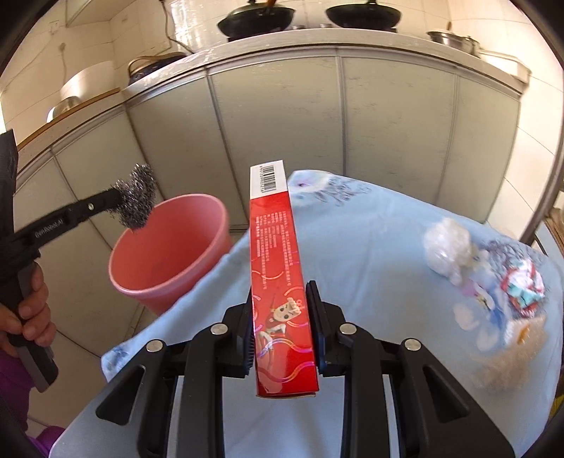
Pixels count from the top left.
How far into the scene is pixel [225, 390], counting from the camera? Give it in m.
Around 0.153 m.
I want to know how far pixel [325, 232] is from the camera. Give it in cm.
27.7 cm or so.
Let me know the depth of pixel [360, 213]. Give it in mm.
Pixel [360, 213] sits about 290 mm away.
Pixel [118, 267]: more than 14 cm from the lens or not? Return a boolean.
True
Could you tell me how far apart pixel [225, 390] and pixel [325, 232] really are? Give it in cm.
Roughly 21.7 cm in a straight line.
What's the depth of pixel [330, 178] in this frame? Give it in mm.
Somewhere near 335 mm.
